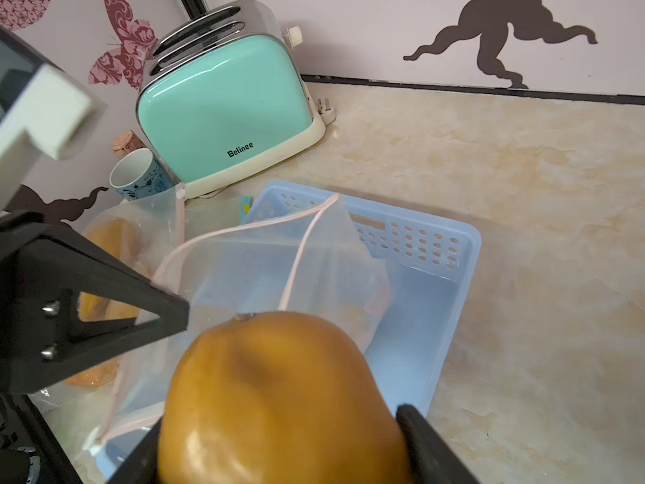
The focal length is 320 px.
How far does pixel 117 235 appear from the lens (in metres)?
0.403

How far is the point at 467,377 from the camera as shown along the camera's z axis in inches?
12.78

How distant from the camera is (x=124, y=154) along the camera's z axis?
524 mm

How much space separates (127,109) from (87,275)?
2.090 feet

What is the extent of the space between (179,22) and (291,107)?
416 millimetres

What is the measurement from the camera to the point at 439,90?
0.583 meters

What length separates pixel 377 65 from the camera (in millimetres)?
611

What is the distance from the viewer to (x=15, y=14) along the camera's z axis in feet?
1.508

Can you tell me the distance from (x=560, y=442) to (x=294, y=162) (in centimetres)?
45.8

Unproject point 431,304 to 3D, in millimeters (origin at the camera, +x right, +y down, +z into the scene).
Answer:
(117, 64, 365)

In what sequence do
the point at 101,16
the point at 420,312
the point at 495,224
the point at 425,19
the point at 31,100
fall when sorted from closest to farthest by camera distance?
the point at 31,100, the point at 420,312, the point at 495,224, the point at 425,19, the point at 101,16

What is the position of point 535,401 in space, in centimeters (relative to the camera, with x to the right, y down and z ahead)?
(18.7, 13.2, 30.4)

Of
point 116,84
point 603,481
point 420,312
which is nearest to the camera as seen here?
point 603,481

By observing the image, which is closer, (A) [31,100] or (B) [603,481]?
(A) [31,100]

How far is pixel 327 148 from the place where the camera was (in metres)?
0.545

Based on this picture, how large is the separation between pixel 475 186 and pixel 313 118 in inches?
10.27

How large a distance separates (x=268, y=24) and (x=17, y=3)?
0.405 m

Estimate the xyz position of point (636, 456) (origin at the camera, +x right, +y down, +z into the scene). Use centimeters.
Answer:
(24.1, 15.5, 27.2)

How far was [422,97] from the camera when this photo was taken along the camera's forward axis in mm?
550

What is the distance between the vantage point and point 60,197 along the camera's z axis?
581 millimetres

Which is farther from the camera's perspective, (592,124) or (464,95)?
(464,95)

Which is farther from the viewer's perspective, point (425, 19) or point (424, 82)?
point (424, 82)

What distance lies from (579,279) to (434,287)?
13.5cm
